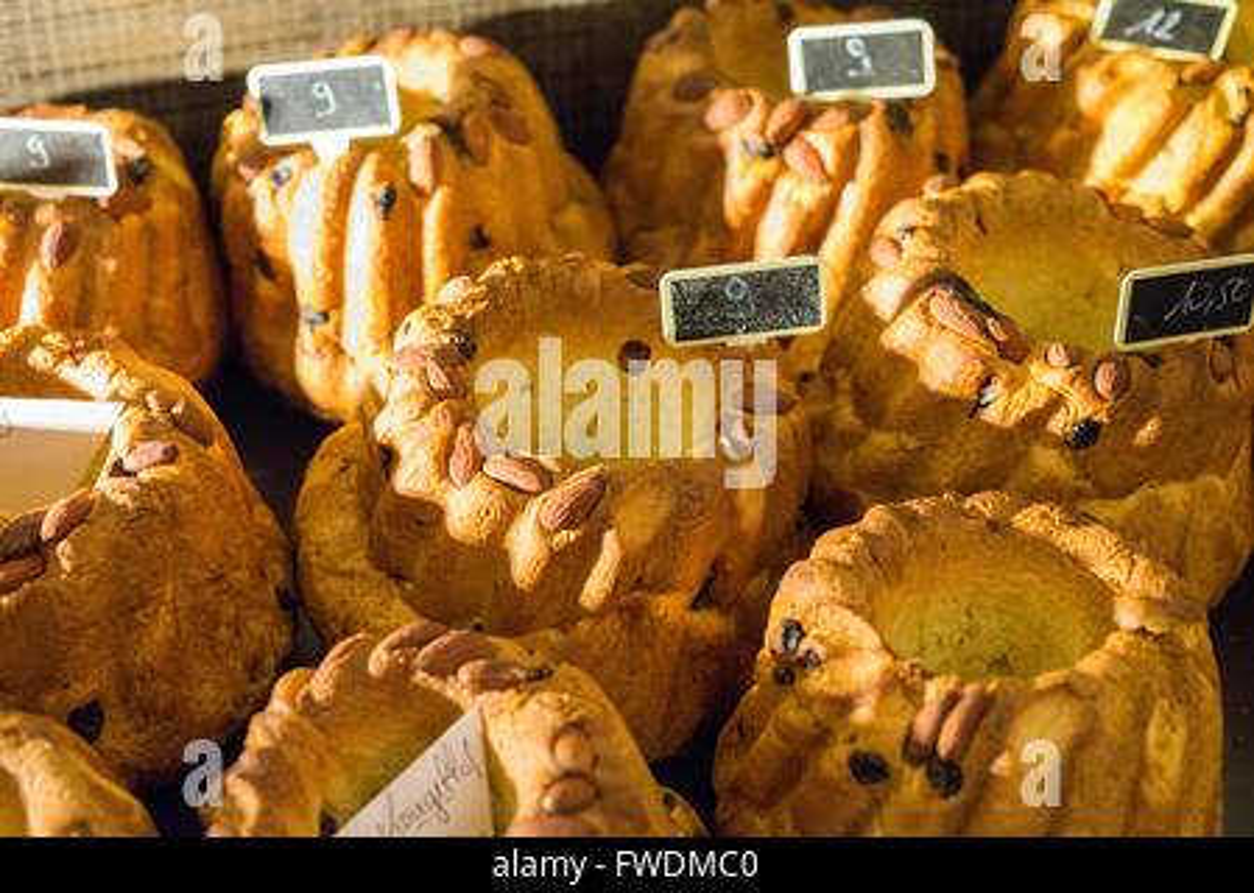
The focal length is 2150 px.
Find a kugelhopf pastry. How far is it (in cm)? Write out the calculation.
Pixel: (565, 503)
Edges: (325, 442), (800, 542)
Span in the image = √((800 - 325)² + (542 - 442)²) = 485 px
True span ≈ 17.8 cm
Distance = focal length × true span / span in the image = 2150 × 17.8 / 485 = 78.9 cm
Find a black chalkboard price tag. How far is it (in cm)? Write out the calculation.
Pixel: (744, 302)
Edges: (663, 311), (825, 291)
Span in the image = √((825 - 663)² + (311 - 291)²) = 163 px
True span ≈ 6.0 cm
Distance = focal length × true span / span in the image = 2150 × 6.0 / 163 = 79.1 cm
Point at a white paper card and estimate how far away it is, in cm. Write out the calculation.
Pixel: (434, 791)
Edges: (336, 835), (484, 757)
Span in the image = √((484 - 336)² + (835 - 757)²) = 167 px
True span ≈ 5.2 cm
Distance = focal length × true span / span in the image = 2150 × 5.2 / 167 = 66.9 cm
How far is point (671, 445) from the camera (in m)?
0.80
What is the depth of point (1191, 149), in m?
0.93
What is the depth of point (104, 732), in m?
0.76
